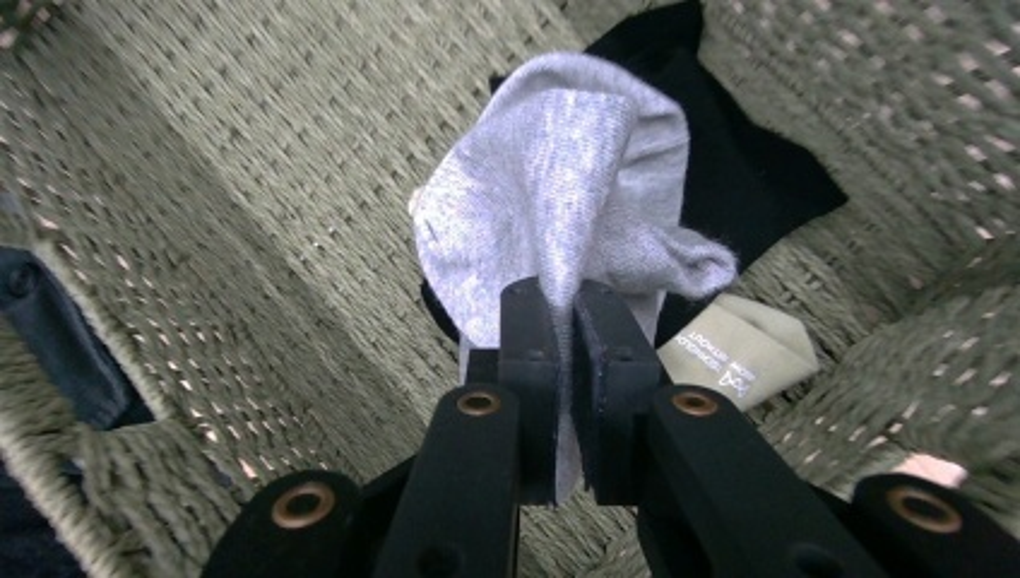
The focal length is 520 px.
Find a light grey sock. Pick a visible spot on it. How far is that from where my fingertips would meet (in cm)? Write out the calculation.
Where the fingertips would meet: pixel (550, 319), depth ≈ 11.2 cm
Light grey sock: pixel (549, 198), depth ≈ 9.9 cm
Ahead = object depth - fingertip depth = 9.9 - 11.2 = -1.3 cm
Right of the fingertips ≈ -0.1 cm
Down from the fingertips ≈ -2.4 cm
Total distance = √(ahead² + right² + down²) = √((-1.3)² + (-0.1)² + (-2.4)²) = 2.7 cm
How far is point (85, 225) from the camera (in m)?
0.210
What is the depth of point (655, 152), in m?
0.167
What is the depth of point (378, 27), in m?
0.241
